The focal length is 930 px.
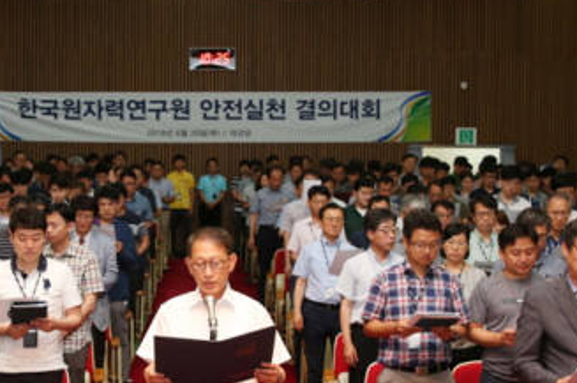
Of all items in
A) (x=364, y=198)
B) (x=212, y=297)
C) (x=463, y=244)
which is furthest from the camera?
(x=364, y=198)

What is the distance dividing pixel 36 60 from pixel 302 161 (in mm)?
4643

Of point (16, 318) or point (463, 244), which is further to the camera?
point (463, 244)

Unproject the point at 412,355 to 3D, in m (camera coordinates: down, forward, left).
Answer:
(0.77, 4.40, -0.58)

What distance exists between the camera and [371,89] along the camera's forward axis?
46.9 ft

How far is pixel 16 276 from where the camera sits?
451cm

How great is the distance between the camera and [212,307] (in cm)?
349

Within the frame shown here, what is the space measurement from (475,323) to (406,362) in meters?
0.37

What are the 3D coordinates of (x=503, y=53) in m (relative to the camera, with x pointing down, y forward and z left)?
(-2.03, 14.53, -3.19)

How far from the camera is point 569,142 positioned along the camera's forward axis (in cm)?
1463

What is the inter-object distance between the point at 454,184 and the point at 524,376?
6861mm

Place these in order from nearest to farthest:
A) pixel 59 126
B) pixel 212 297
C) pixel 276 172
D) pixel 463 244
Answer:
pixel 212 297 < pixel 463 244 < pixel 276 172 < pixel 59 126

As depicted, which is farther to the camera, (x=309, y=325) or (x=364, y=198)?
(x=364, y=198)

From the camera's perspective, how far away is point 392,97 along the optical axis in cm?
1419

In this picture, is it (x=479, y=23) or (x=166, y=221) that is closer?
(x=166, y=221)

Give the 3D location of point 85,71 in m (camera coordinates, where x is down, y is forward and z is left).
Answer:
(-1.79, 13.90, 3.03)

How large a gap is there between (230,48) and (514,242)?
1004 centimetres

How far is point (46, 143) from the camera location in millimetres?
13673

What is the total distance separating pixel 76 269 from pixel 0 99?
9246 mm

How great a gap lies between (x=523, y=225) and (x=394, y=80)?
9.93m

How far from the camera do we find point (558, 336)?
347cm

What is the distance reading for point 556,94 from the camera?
1462 centimetres

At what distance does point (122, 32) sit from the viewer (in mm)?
14015
